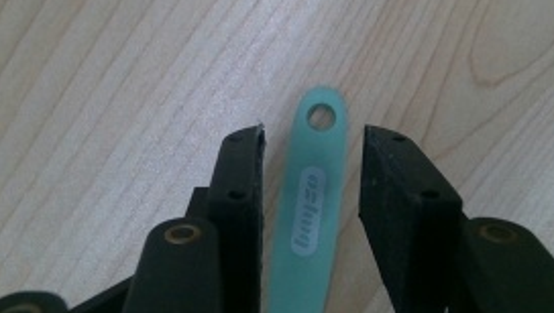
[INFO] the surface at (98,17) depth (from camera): 13cm
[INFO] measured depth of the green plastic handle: 13cm
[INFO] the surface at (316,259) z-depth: 13cm
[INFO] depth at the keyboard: not visible
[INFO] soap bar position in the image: no soap bar visible
